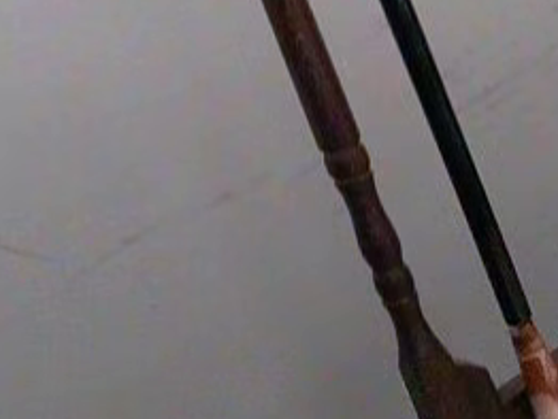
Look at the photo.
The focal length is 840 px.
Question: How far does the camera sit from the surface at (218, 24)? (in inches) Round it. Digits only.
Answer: 15

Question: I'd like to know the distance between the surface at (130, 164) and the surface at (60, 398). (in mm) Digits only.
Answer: 113

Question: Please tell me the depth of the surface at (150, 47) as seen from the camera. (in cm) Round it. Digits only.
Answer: 37

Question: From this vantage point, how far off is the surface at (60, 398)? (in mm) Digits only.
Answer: 393

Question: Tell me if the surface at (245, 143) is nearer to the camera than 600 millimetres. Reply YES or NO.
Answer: YES

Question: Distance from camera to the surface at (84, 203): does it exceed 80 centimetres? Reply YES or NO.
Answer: NO

